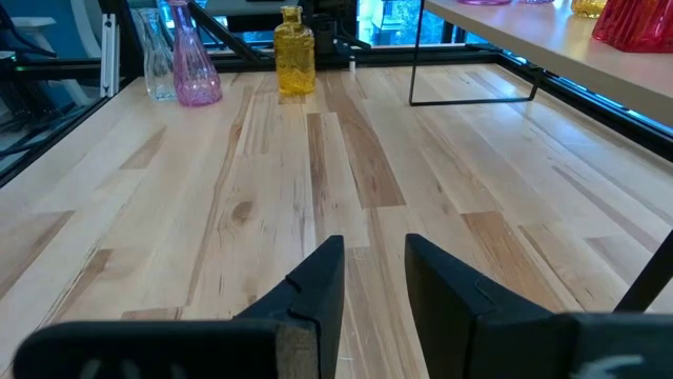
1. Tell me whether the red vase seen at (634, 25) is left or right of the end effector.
right
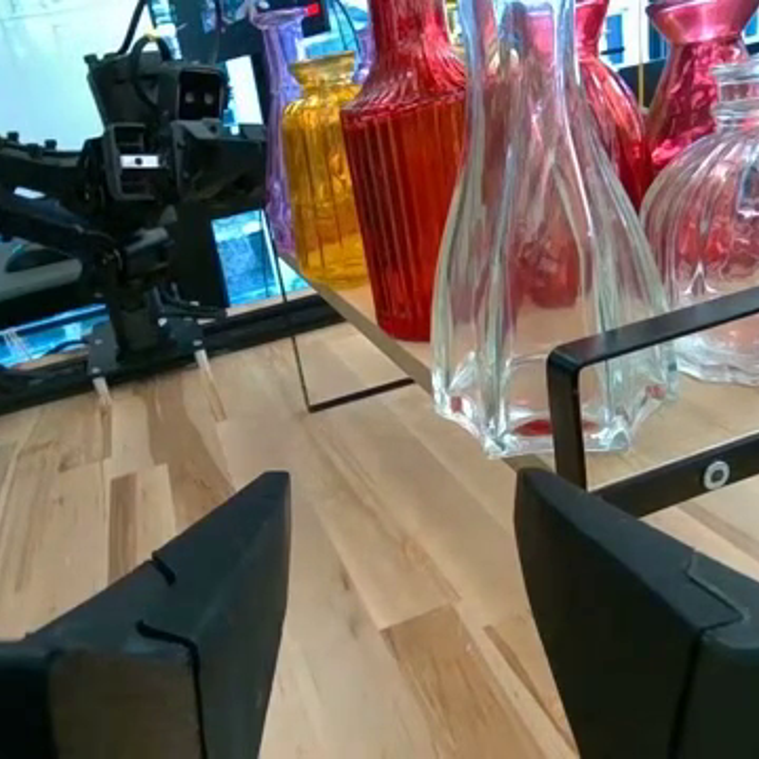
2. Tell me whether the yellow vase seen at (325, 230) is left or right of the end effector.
left
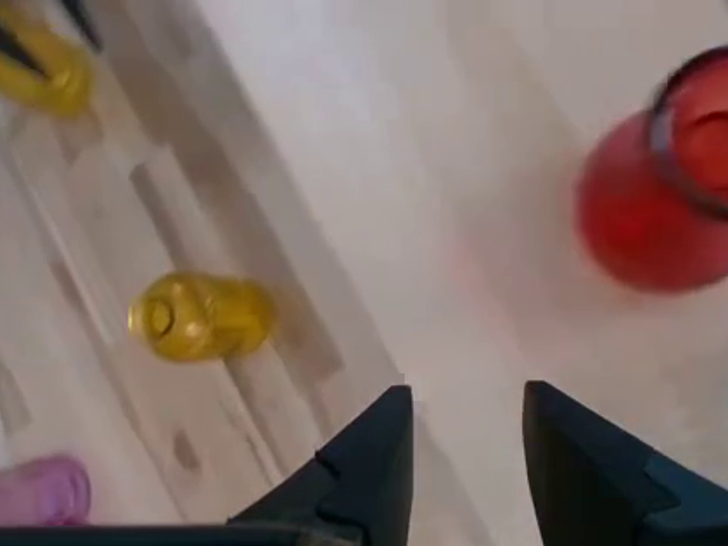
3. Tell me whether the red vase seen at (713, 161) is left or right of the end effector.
right
